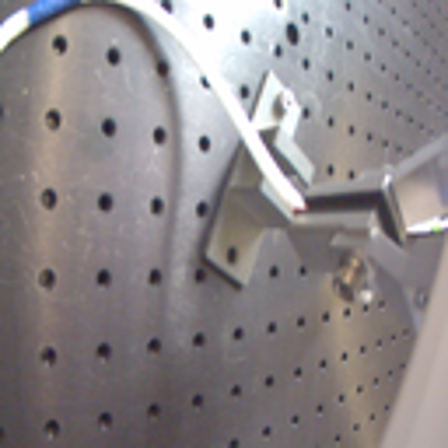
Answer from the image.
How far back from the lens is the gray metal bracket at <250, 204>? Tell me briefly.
18.5 cm, roughly.

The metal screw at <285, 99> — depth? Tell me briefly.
About 20.1 cm from the camera.

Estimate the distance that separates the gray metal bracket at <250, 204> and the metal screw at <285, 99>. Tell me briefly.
Straight line: 5.3 cm.

